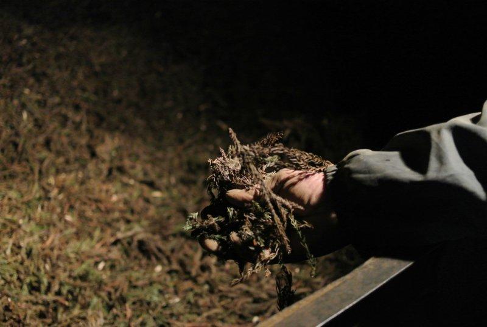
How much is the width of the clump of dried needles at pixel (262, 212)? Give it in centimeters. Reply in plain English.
Edge to edge, the clump of dried needles at pixel (262, 212) spans 15.0 cm.
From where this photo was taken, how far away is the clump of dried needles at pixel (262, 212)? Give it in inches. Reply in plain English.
Measured from the camera, the clump of dried needles at pixel (262, 212) is 20.0 in away.
